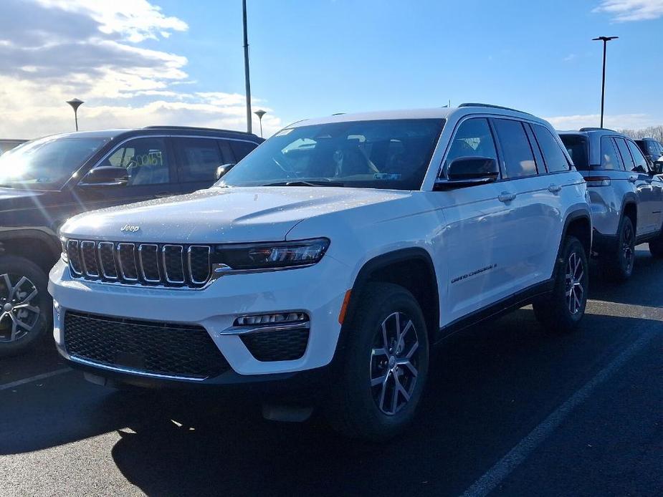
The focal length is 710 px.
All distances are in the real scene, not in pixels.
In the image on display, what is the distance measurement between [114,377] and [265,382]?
862 mm

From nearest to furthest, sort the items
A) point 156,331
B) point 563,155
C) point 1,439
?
1. point 156,331
2. point 1,439
3. point 563,155

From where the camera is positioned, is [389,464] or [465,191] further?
[465,191]

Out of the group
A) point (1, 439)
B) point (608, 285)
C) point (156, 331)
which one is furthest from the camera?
point (608, 285)

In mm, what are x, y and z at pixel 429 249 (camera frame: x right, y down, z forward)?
(584, 6, 4223)

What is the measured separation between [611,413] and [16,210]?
4740 mm

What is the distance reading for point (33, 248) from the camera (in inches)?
237

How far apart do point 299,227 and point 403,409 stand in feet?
4.37

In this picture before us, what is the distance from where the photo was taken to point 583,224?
6875 millimetres

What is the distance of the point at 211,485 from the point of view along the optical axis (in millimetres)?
3529

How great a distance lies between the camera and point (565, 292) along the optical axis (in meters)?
6.33

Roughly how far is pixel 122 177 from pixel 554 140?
4016mm

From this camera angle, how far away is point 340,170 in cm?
485

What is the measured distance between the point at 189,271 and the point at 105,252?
0.61 metres

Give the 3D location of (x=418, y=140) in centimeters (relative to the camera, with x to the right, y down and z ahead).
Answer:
(59, -73, 482)

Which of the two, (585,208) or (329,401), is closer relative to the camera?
(329,401)

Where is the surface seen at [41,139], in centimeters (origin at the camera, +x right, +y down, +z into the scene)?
(-296, -112, 726)

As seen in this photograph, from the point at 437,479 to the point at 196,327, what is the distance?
1.43m

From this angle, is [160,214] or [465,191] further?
[465,191]

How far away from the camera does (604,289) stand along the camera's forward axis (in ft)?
29.0

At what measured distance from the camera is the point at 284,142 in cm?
551

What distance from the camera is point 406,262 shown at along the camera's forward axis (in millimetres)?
4156

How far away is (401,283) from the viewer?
4.29 m
